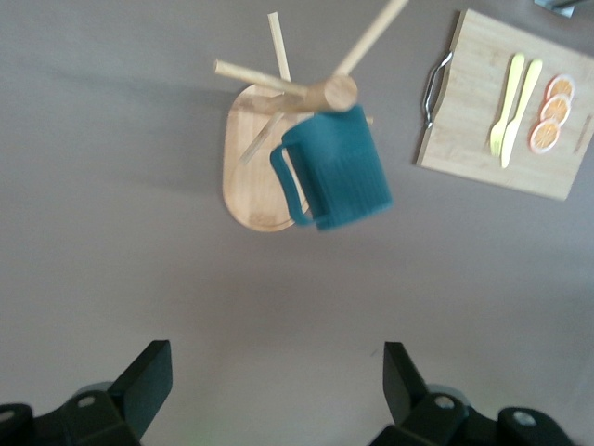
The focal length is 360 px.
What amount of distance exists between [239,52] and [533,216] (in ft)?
1.999

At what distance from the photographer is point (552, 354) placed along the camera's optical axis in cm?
81.3

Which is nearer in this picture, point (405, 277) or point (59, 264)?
point (59, 264)

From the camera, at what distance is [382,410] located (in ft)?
2.405

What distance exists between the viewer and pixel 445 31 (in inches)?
21.61

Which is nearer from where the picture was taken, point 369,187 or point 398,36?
point 369,187

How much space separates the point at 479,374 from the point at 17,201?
893mm

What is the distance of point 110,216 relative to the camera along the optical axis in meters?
0.506

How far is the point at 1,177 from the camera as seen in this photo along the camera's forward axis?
1.512 feet

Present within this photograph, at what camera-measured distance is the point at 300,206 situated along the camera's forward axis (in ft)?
1.037

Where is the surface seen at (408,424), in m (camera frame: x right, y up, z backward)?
(0.029, -0.053, -0.096)

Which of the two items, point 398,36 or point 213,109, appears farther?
point 398,36

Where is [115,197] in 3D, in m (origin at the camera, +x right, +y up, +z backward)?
(-0.258, 0.041, -0.501)

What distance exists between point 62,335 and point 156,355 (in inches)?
20.20

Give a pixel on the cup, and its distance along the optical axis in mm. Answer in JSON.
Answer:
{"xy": [339, 167], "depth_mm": 302}

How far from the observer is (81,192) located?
488 mm

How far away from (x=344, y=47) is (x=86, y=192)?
41.8 cm

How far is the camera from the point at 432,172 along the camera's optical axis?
0.610 m
